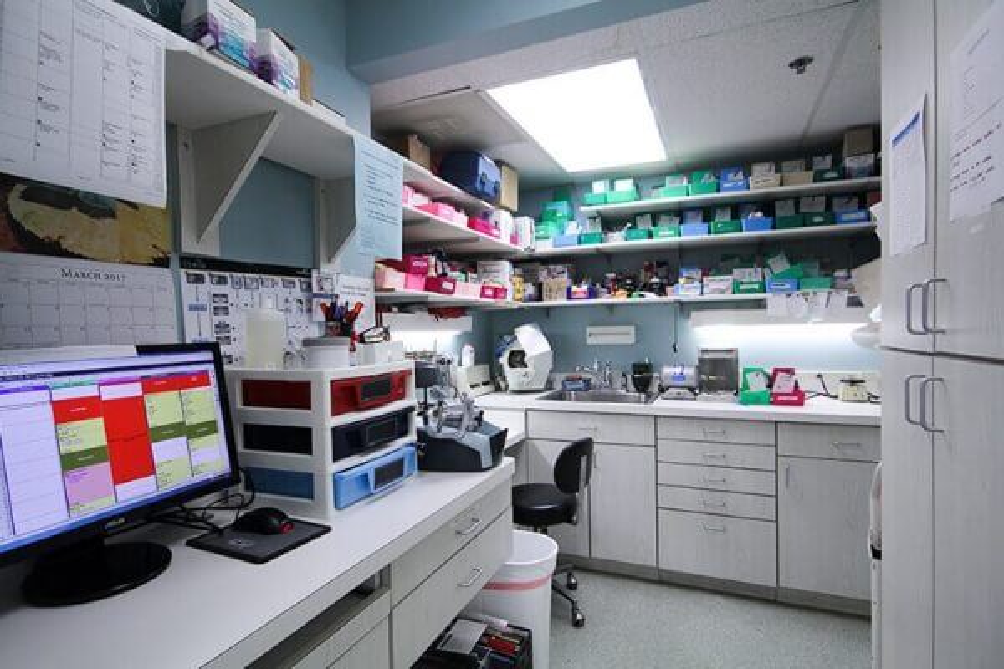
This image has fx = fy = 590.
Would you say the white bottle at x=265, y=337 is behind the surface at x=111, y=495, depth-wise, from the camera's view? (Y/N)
Y
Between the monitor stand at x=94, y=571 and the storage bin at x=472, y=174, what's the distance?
162.8 centimeters
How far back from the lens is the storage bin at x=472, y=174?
213.0 centimeters
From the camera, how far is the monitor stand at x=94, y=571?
91.2 centimeters
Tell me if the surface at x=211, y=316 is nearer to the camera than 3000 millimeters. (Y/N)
Y
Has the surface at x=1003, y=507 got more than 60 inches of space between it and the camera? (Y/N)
N
